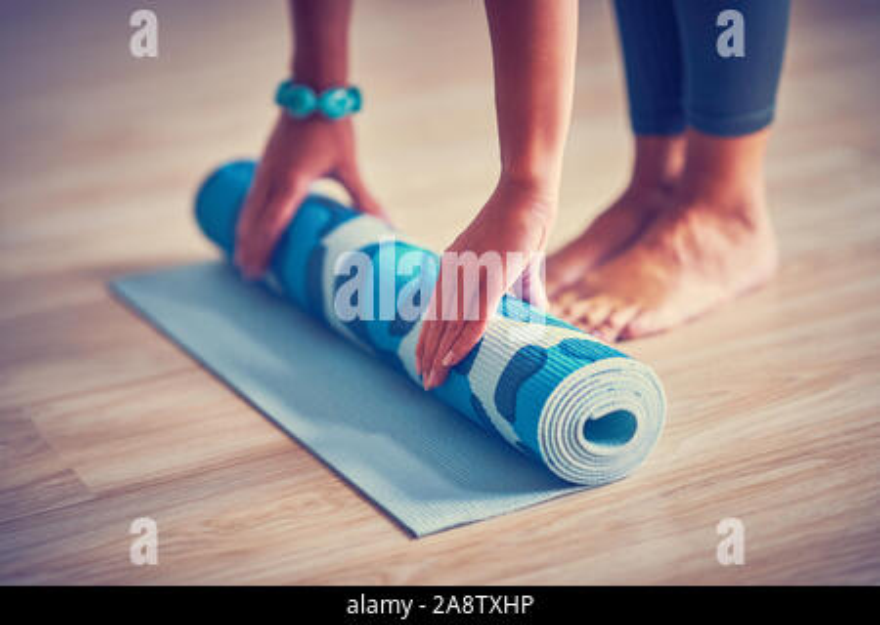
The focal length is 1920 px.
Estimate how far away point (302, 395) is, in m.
1.607
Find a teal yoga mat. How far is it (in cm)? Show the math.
Pixel: (370, 377)
Endpoints: (120, 280), (632, 467)
Size in the image = √((632 - 120)² + (467 - 280)²) = 545 px
True size ≈ 43.8 cm
Depth = focal length · true size / size in the image = 1920 · 43.8 / 545 = 154.3 cm
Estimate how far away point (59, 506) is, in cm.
146.5
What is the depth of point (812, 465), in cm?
146.2
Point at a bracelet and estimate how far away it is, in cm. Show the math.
Pixel: (317, 102)
Endpoints: (276, 98), (360, 104)
Size in the image = √((360 - 276)² + (104 - 98)²) = 84 px
True size ≈ 7.8 cm
Depth = focal length · true size / size in the image = 1920 · 7.8 / 84 = 178.3 cm
